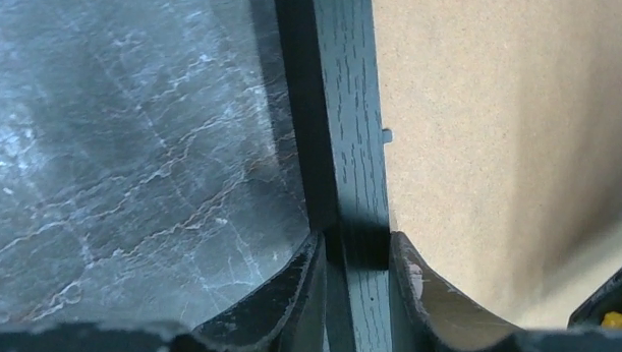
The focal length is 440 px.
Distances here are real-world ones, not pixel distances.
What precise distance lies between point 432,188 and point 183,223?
9.6 centimetres

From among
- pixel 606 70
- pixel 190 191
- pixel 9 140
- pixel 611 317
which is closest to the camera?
pixel 9 140

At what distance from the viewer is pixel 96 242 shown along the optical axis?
0.131 meters

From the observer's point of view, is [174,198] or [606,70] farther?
[606,70]

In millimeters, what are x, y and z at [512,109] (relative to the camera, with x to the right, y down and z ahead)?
(88, -29, 184)

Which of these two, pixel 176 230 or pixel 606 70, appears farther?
pixel 606 70

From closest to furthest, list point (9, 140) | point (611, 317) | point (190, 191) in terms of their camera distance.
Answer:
point (9, 140) < point (190, 191) < point (611, 317)

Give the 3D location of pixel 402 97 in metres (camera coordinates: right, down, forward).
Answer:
(0.034, -0.029, 0.159)

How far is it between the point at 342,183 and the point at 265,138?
2.8cm

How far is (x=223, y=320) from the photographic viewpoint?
0.080 m

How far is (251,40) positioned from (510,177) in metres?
0.133

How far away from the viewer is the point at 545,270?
0.751 ft

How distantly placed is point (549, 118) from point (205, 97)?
157 mm

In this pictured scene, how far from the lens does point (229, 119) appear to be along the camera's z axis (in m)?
0.137

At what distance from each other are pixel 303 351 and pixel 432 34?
4.74 inches

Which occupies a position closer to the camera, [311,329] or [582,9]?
[311,329]

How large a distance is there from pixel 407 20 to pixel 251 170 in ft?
0.244

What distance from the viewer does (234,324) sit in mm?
77

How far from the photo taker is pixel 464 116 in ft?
0.570

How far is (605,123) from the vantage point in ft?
0.713

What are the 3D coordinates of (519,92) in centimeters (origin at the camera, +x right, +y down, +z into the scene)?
(9.1, -3.7, 18.4)

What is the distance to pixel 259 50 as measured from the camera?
13.4 centimetres

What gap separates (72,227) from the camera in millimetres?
128
